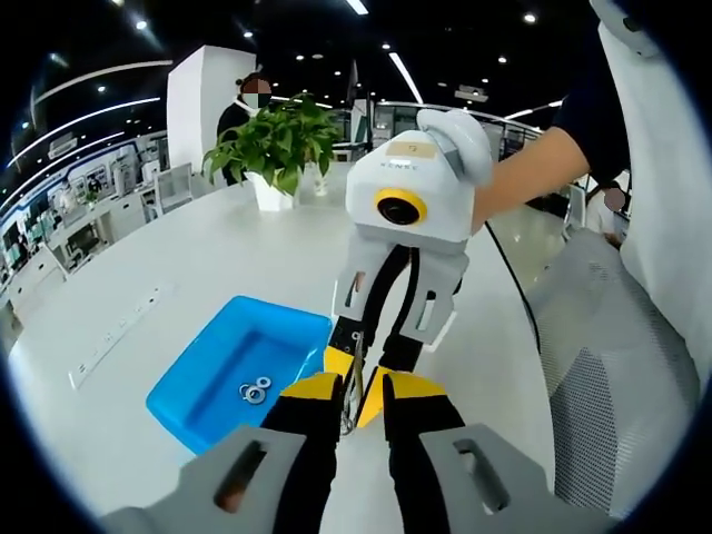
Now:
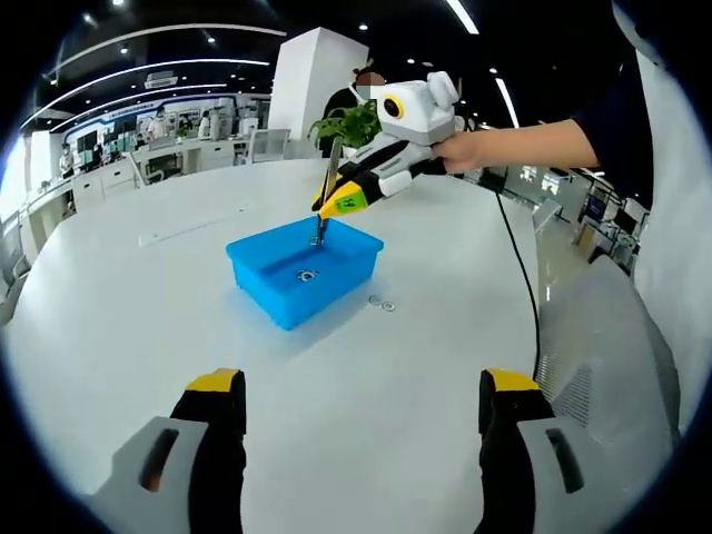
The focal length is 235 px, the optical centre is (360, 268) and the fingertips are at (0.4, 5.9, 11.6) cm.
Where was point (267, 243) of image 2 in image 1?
[191, 364]
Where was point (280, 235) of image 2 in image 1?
[205, 342]
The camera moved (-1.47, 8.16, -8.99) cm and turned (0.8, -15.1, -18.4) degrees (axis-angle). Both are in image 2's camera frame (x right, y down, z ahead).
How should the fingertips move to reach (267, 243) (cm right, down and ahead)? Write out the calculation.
Same point in image 1: (191, 364)
Lens distortion: too large to triangulate
Depth ≈ 29.0 cm
Right of the camera ≈ -12.2 cm
Down from the camera ≈ -3.3 cm
From the fingertips = (right, down, depth) - fingertips = (-12.2, -3.3, 29.0) - (0.4, 5.9, 11.6) = (-12.6, -9.2, 17.4) cm
Would the fingertips close on that exact spot? no
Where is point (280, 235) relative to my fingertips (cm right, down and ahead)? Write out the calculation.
Same point in image 1: (205, 342)
Lens distortion: too large to triangulate
Depth ≈ 30.4 cm
Right of the camera ≈ -10.8 cm
Down from the camera ≈ -4.5 cm
From the fingertips = (right, down, depth) - fingertips = (-10.8, -4.5, 30.4) - (0.4, 5.9, 11.6) = (-11.2, -10.4, 18.8) cm
Would the fingertips close on that exact spot? no
